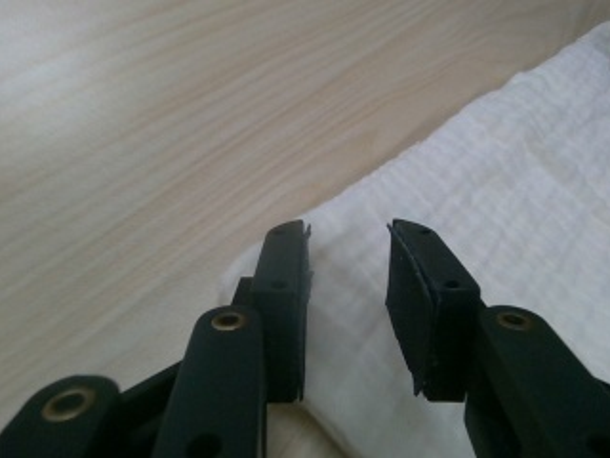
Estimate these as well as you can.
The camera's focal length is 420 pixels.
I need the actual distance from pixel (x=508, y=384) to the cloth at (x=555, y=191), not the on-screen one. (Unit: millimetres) That's roughly 135 mm.
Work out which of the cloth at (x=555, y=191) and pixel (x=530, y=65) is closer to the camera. The cloth at (x=555, y=191) is nearer the lens.
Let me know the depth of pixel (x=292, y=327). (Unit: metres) I'd estimate 0.074 m.
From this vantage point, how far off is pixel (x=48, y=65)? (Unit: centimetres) Roughly 16.0 cm from the viewpoint.
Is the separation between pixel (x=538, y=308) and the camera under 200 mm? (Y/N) Y
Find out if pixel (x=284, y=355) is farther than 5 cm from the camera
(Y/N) Y
